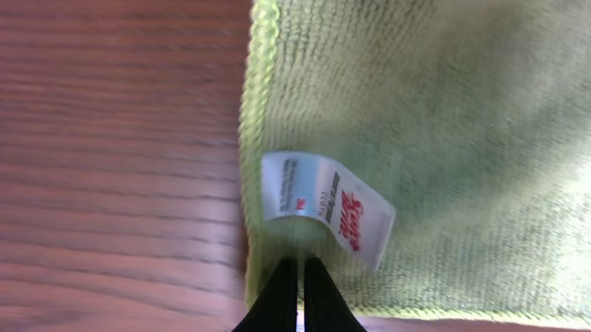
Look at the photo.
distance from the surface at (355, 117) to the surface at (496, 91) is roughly 4 centimeters
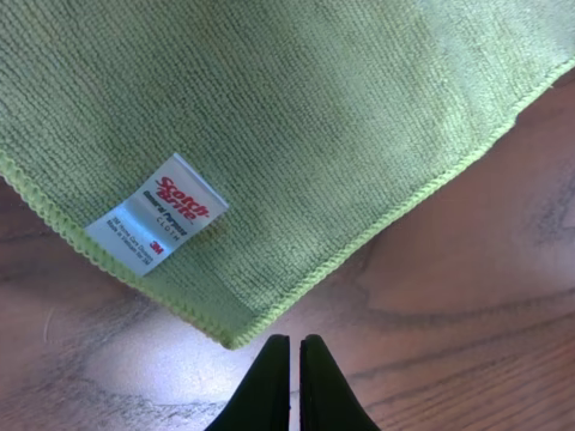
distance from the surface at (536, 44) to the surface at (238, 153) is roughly 12 centimeters
